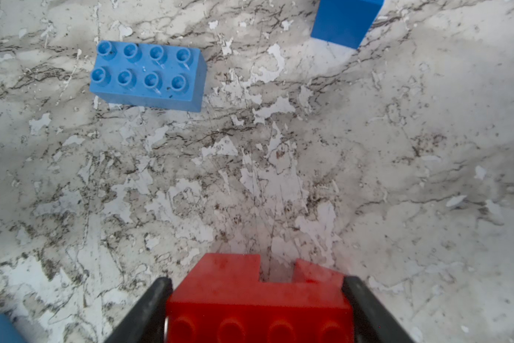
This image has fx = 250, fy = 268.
- does the red lego brick at (245, 327) fall within 1 cm of gripper tips
[A] Yes
[B] No
- B
